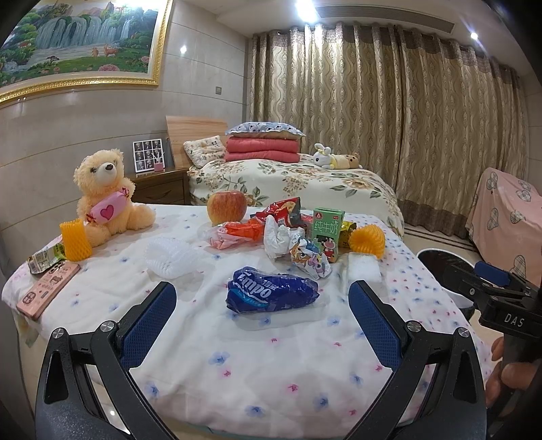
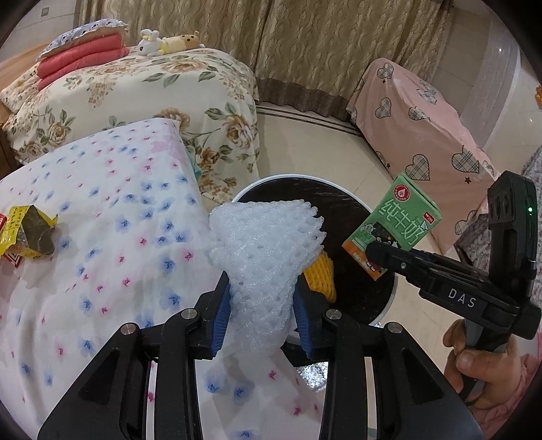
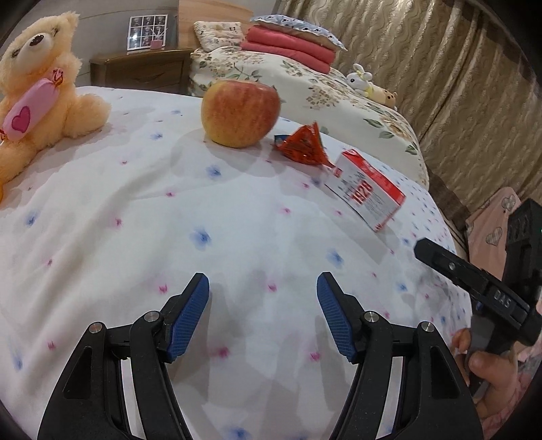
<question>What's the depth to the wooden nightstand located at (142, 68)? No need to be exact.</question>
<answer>approximately 71 centimeters</answer>
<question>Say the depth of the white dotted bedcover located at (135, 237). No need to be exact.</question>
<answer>approximately 13 centimeters</answer>
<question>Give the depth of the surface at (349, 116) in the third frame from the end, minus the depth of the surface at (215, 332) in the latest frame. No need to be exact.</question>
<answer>155 centimeters</answer>
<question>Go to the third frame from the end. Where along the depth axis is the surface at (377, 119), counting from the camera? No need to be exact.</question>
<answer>approximately 154 centimeters</answer>
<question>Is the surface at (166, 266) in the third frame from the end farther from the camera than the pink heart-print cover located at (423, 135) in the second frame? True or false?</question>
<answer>false</answer>
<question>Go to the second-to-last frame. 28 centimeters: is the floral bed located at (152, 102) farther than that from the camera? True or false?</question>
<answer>true</answer>
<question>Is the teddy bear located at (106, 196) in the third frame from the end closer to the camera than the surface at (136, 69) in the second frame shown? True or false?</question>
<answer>true</answer>
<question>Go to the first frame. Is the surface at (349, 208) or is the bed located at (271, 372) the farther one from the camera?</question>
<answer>the surface at (349, 208)</answer>
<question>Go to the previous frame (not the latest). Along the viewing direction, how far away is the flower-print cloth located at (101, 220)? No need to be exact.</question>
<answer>approximately 15 centimeters</answer>
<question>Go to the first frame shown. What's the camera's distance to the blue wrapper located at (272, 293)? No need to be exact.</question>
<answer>approximately 21 centimeters</answer>
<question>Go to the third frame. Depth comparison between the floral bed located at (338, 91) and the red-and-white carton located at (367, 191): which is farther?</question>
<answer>the floral bed</answer>
